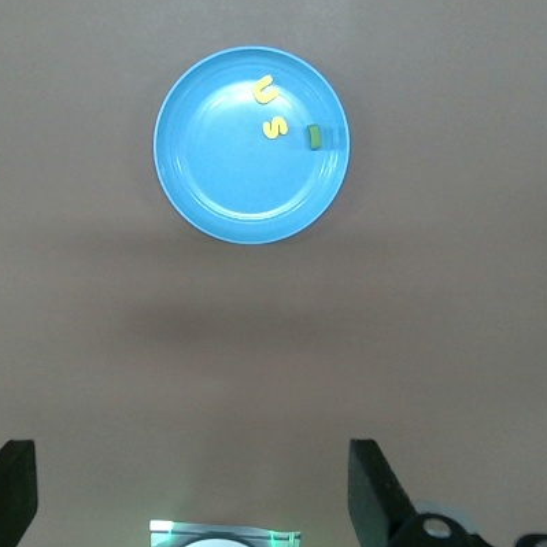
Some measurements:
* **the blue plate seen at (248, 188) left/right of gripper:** right
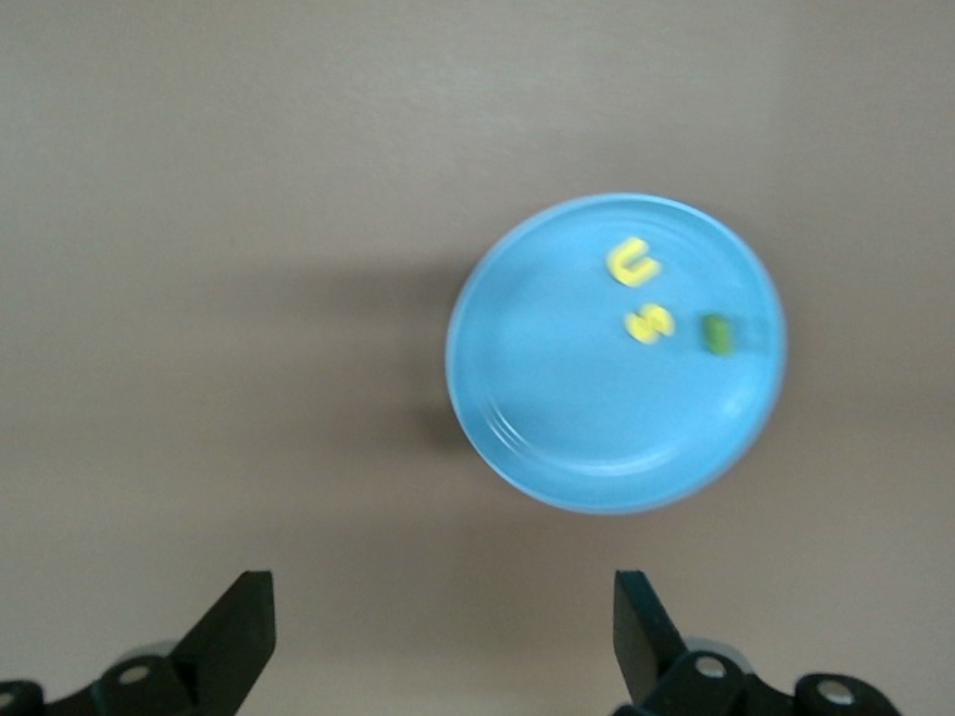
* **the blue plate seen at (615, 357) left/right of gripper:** right
